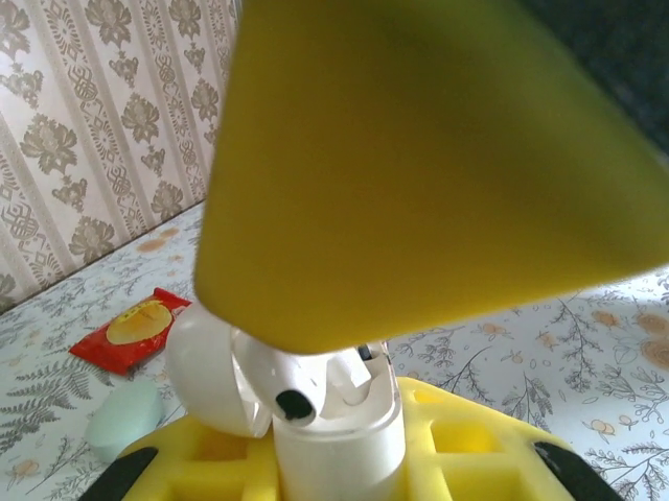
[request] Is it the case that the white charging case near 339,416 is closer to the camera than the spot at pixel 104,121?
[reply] yes
